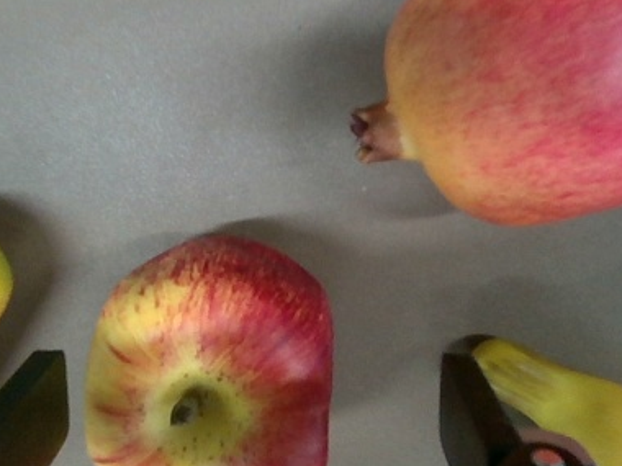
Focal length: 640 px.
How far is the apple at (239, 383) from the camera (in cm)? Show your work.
Real size ≈ 6.0 cm
Edge pixels: (87, 376), (331, 388)
Size in the image = √((331 − 87)² + (388 − 376)²) = 244 px
Depth = focal length × real size / size in the image = 640 × 6.0 / 244 = 15.7 cm
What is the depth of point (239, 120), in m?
0.207
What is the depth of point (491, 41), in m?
0.134
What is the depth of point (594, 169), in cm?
13.6
